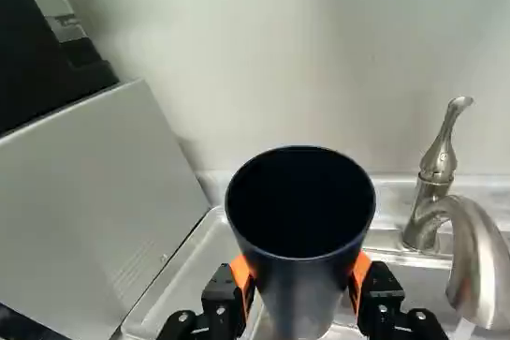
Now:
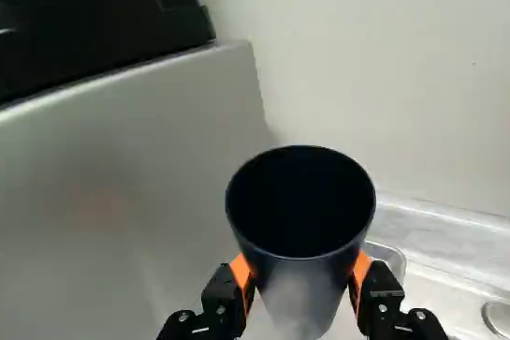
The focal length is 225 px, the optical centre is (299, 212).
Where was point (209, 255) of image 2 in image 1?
[140, 230]
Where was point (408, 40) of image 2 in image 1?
[251, 67]
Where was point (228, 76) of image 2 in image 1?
[131, 104]
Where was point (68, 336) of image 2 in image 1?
[42, 276]
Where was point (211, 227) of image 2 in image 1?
[137, 209]
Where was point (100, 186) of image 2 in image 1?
[50, 182]
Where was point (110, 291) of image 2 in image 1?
[67, 249]
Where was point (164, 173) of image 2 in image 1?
[92, 172]
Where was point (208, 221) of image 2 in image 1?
[134, 205]
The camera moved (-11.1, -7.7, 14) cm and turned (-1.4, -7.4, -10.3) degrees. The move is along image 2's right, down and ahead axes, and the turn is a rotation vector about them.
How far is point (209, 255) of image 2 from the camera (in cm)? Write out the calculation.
Same point in image 1: (140, 230)
Lens distortion: small
Corrected for the turn = (140, 230) rotated by (1.4, 7.4, 10.3) degrees = (180, 199)
Parallax in y = 199 − 255 = -56 px
Pixels from centre = 199 − 212 = -13 px
Depth = (focal length × move down − pixels from centre × move ahead) ÷ parallax = (225 × (-7.7) − (-13) × 14) ÷ (-56) = (-1732.5 − (-182)) ÷ (-56) = -1550.5 ÷ (-56) = 27.7 cm
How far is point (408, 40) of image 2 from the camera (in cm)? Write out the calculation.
Same point in image 1: (251, 67)
Lens distortion: small
Corrected for the turn = (251, 67) rotated by (1.4, 7.4, 10.3) degrees = (307, 57)
Parallax in x = 307 − 408 = -101 px
Pixels from centre = 307 − 299 = 8 px
Depth = (focal length × move right − pixels from centre × move ahead) ÷ parallax = (225 × (-11.1) − 8 × 14) ÷ (-101) = (-2497.5 − 112) ÷ (-101) = -2609.5 ÷ (-101) = 25.8 cm
